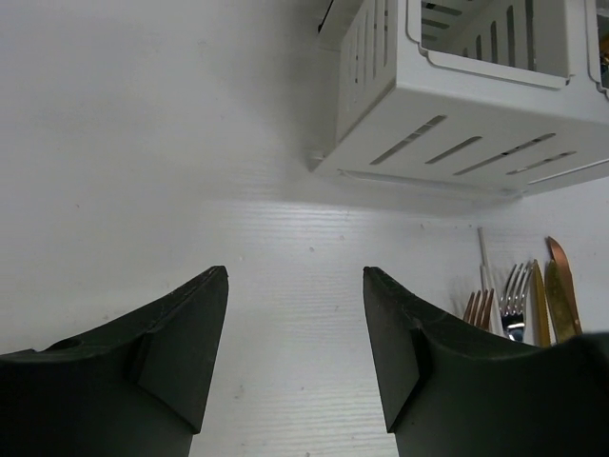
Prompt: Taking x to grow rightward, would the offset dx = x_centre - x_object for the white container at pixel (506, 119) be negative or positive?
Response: negative

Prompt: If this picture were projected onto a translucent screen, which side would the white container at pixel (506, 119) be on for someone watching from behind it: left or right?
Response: left

